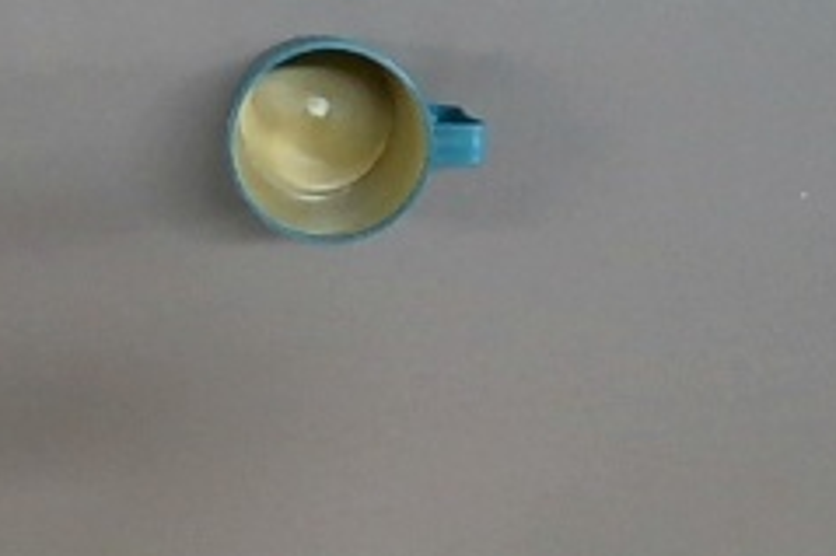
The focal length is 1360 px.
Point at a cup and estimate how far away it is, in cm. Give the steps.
Position in the image: (341, 145)
Endpoints: (245, 80), (412, 202)
Apparent size = √((412 − 245)² + (202 − 80)²) = 207 px
Physical size ≈ 9.9 cm
Distance from the camera = focal length × physical size / apparent size = 1360 × 9.9 / 207 = 65.0 cm
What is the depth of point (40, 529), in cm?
68.9
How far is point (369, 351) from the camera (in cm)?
66.6
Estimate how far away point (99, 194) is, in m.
0.654
